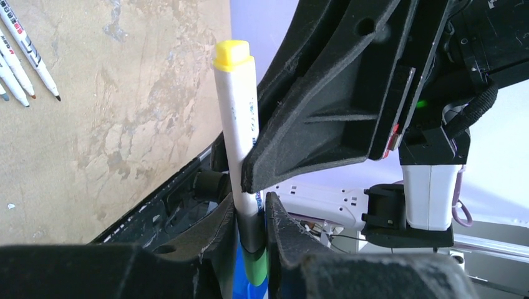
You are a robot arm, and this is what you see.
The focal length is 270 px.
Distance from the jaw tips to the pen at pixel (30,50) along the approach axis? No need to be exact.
The pen at pixel (30,50): 6 inches.

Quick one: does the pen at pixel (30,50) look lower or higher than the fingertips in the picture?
The pen at pixel (30,50) is higher in the picture.

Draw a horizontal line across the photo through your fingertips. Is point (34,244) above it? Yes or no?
No.

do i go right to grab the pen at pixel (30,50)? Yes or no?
no

